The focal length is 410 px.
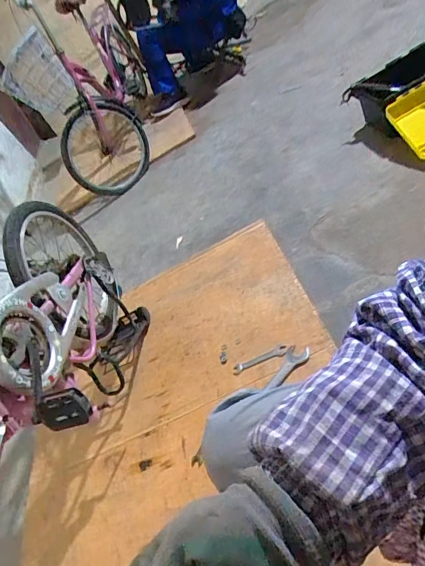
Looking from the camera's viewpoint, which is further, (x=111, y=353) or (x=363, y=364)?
(x=111, y=353)

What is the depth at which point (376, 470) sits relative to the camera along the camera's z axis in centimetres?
27.0

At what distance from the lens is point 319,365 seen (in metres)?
1.02

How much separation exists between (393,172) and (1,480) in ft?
5.22

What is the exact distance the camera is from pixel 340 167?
1.54 meters

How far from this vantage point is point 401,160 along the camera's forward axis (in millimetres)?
1387

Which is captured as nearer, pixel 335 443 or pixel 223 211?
pixel 335 443

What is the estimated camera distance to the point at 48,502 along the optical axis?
1.13m

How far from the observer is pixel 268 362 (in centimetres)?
107.4

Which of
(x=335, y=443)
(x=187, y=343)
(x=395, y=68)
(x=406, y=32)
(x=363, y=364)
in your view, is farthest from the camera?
(x=406, y=32)

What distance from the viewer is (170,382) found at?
1.19 meters

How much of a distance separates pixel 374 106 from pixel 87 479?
1.64 meters

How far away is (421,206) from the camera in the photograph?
47.73 inches

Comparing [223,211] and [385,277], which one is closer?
[385,277]

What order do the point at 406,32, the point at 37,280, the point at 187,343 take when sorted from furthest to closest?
the point at 406,32, the point at 187,343, the point at 37,280

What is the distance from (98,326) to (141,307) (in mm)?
239

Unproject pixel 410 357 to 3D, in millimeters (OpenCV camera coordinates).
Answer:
(149, 56, 306)

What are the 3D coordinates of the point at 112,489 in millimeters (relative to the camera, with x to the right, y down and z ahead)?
(-259, 536, 1056)

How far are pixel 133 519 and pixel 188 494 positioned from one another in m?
0.14

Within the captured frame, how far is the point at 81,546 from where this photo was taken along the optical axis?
0.99 metres

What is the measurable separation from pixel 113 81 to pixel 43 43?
1.913 ft

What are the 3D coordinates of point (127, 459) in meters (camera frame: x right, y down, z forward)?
(-0.227, 0.474, 1.090)

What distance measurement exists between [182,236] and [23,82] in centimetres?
105.2
